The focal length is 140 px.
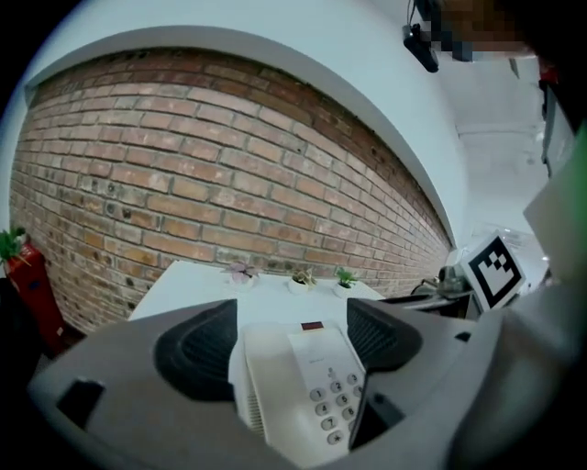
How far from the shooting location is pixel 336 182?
0.482m

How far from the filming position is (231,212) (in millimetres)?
373

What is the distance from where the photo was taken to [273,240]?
44.1cm

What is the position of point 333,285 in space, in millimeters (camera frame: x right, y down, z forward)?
(157, 204, 524)

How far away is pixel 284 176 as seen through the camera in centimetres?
40.8

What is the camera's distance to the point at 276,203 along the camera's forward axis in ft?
1.369

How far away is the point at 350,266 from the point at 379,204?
0.333m

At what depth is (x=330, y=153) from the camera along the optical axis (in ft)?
1.471

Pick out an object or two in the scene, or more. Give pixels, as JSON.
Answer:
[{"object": "phone", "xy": [303, 376]}]

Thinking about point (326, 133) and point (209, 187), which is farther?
point (326, 133)

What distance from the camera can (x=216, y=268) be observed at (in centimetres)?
37.8

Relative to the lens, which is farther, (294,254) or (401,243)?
(401,243)

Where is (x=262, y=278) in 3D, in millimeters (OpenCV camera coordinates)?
(-98, 140, 417)

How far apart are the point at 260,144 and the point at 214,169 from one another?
152 millimetres

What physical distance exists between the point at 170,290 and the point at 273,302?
0.239 metres

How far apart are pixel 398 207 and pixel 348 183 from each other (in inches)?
16.57

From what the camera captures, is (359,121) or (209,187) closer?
(209,187)

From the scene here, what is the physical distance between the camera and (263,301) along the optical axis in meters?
0.313
